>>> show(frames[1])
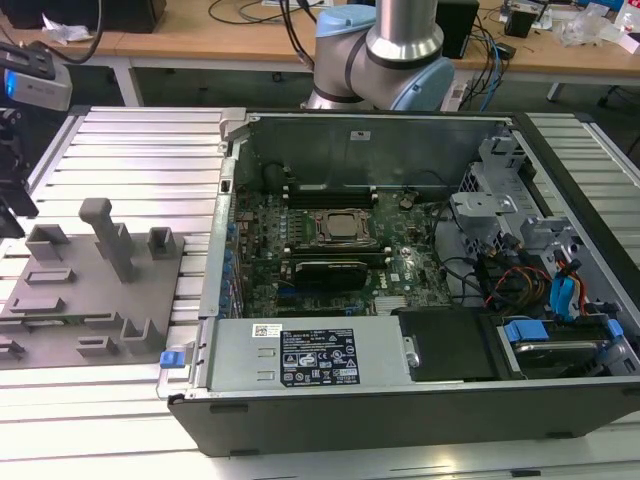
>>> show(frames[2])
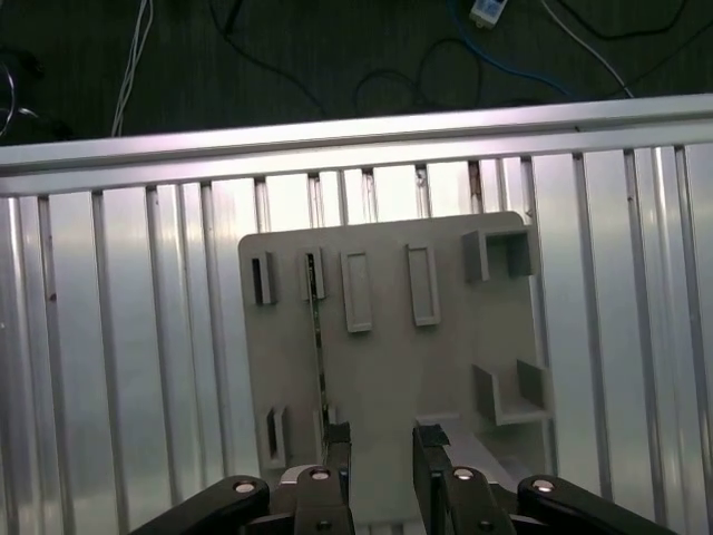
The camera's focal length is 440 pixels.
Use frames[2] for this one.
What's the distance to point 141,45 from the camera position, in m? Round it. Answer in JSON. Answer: {"estimate_m": 1.15}
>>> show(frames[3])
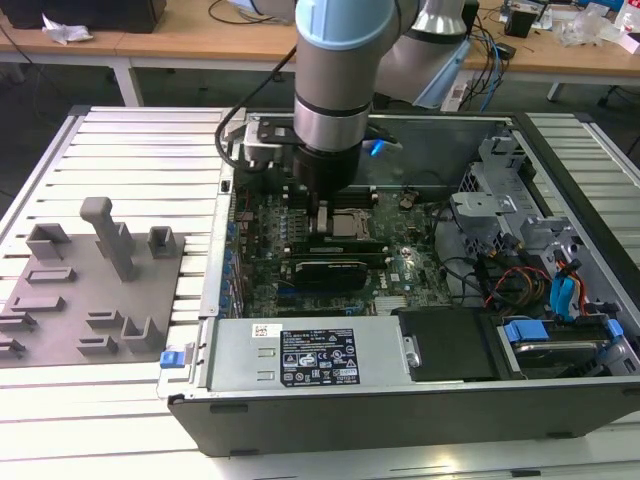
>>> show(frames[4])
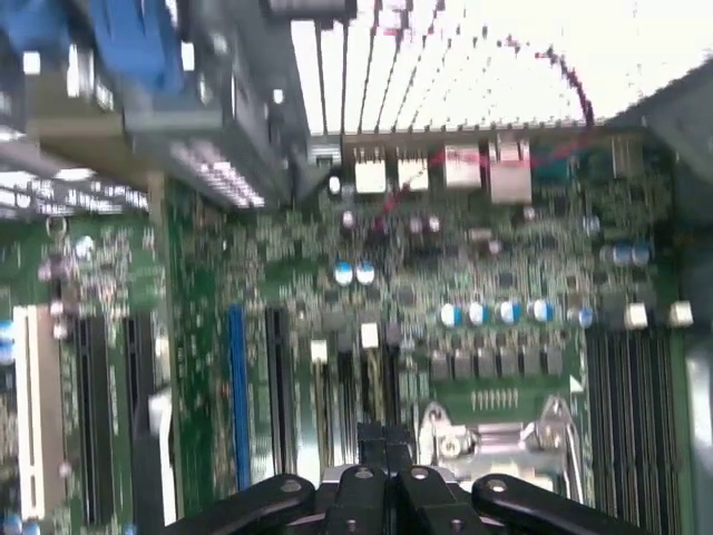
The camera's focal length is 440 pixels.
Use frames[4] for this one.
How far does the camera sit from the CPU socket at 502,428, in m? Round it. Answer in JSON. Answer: {"estimate_m": 0.20}
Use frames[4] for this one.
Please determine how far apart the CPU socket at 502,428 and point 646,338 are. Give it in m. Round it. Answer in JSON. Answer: {"estimate_m": 0.08}
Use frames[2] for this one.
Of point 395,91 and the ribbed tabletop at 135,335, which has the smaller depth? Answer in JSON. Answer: {"estimate": "ribbed tabletop at 135,335"}
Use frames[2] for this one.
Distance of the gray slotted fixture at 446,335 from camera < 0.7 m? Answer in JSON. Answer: {"estimate": true}
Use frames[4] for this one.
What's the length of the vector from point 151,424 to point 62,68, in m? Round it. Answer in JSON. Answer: {"estimate_m": 0.10}
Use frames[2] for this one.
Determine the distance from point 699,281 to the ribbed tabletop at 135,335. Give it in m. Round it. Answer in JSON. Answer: {"estimate_m": 0.42}
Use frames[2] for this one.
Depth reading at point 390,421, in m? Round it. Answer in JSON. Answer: {"estimate_m": 0.32}
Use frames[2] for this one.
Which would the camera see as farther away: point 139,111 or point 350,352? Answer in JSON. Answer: {"estimate": "point 139,111"}
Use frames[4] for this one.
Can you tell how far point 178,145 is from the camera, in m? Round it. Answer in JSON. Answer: {"estimate_m": 0.10}
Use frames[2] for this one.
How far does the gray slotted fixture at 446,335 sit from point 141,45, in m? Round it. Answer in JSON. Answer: {"estimate_m": 1.23}
